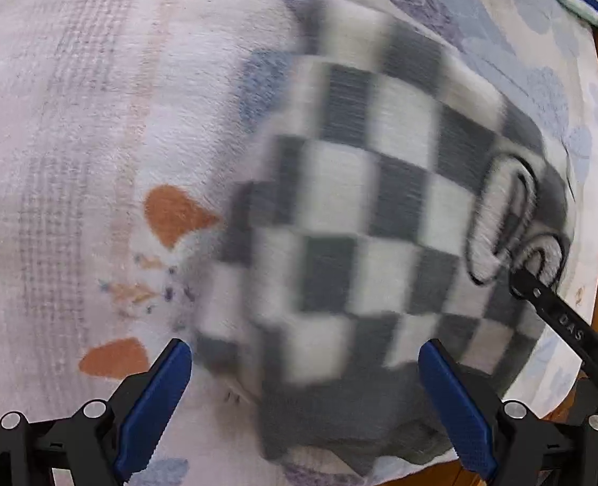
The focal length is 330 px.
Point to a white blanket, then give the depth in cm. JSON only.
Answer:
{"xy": [38, 151], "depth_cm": 18.9}

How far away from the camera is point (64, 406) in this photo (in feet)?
0.711

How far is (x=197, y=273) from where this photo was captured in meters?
0.252

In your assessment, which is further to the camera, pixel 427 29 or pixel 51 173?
pixel 427 29

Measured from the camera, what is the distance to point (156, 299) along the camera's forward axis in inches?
9.51

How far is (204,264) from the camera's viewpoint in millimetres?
254

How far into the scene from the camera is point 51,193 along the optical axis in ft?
0.646

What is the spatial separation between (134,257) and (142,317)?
4.9 cm

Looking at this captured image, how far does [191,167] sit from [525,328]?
325 millimetres

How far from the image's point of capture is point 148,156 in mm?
226

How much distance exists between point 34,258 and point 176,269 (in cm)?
12.6

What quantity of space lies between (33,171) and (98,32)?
4.97 inches

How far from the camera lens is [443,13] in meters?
0.308

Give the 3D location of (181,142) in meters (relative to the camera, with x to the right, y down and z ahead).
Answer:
(-0.091, -0.079, 0.234)

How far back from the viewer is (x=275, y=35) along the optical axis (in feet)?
0.803

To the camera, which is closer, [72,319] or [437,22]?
[72,319]

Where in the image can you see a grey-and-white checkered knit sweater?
(373, 231)

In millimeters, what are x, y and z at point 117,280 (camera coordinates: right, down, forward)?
(-143, 29, 227)
